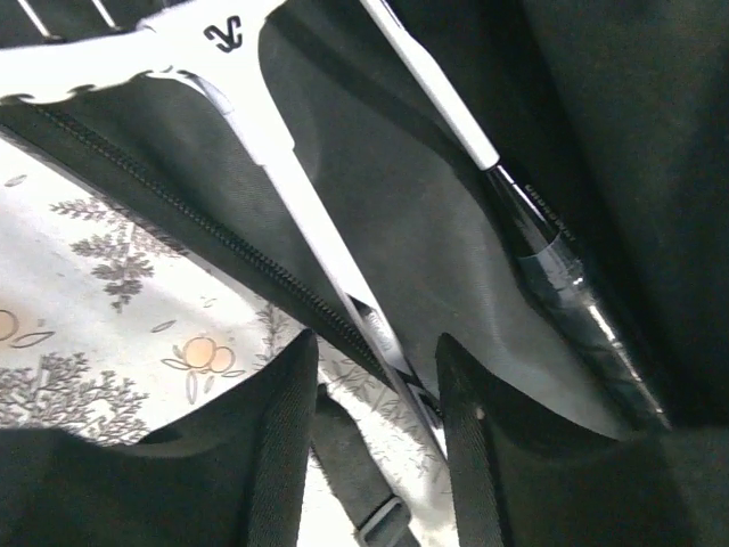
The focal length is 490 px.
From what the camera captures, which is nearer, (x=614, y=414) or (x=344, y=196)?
(x=344, y=196)

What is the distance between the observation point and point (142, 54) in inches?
3.27

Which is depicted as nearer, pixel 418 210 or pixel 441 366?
pixel 441 366

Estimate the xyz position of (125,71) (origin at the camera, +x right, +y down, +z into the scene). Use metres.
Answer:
(-0.039, -0.033, 0.083)

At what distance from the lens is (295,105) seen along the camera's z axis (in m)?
0.15

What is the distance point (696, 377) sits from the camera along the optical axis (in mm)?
160

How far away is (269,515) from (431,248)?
109 mm

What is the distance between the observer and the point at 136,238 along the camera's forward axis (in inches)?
5.86

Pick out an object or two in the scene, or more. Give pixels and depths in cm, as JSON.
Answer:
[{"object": "black racket handle", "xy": [573, 296], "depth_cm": 16.5}]

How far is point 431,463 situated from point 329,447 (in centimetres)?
5.4

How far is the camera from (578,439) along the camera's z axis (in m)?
0.07

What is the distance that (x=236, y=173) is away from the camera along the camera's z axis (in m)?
0.15

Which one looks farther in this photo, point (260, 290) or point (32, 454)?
point (260, 290)

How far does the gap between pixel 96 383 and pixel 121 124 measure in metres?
0.07

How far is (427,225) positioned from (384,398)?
0.07 m

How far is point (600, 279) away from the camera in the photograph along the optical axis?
0.534 ft

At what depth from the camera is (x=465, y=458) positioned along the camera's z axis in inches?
3.57

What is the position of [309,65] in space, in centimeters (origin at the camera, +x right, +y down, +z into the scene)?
(-1.6, -6.2, 14.7)
